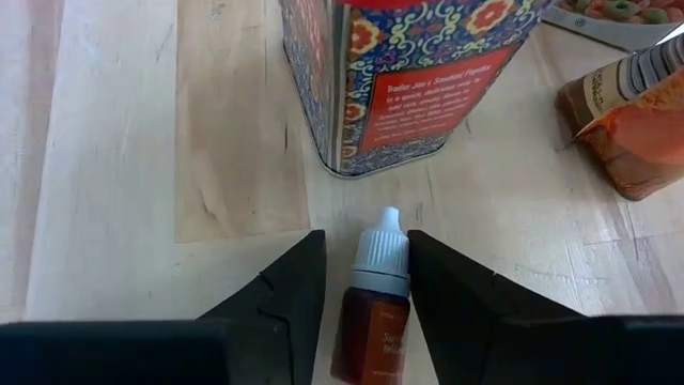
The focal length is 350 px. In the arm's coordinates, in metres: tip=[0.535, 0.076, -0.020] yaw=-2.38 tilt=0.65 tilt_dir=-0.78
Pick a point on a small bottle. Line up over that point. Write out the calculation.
Small bottle: pixel (370, 299)
Going straight down, the gripper lands at: (374, 250)
Error right in the picture: about -0.002 m
Error up in the picture: about -0.014 m
Picture right, in the arm's axes = (cos(yaw), sin(yaw)) = (cos(-2.38), sin(-2.38)) = (-0.724, -0.690)
Picture up, in the arm's axes = (-sin(yaw), cos(yaw)) = (0.690, -0.724)
Move = error right * picture right + error up * picture up = -0.002 * (-0.724, -0.690) + (-0.014) * (0.690, -0.724) = (-0.008, 0.012) m
New position = tip + move = (0.535, 0.076) + (-0.008, 0.012) = (0.527, 0.088) m
Length of the move = sqrt((-0.008)^2 + 0.012^2) = 0.014 m
Lined up before moving (within 0.02 m)? 0.014 < 0.02, so yes
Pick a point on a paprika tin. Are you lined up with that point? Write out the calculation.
Paprika tin: pixel (412, 74)
Going straight down, the gripper lands at: (374, 250)
Error right in the picture: about 0.005 m
Error up in the picture: about 0.030 m
Picture right, in the arm's axes = (cos(yaw), sin(yaw)) = (cos(-2.38), sin(-2.38)) = (-0.724, -0.690)
Picture up, in the arm's axes = (-sin(yaw), cos(yaw)) = (0.690, -0.724)
Move = error right * picture right + error up * picture up = 0.005 * (-0.724, -0.690) + 0.030 * (0.690, -0.724) = (0.017, -0.025) m
New position = tip + move = (0.535, 0.076) + (0.017, -0.025) = (0.552, 0.051) m
Length of the move = sqrt(0.017^2 + (-0.025)^2) = 0.030 m
Lined up (within 0.02 m)? 0.030 >= 0.02, so no
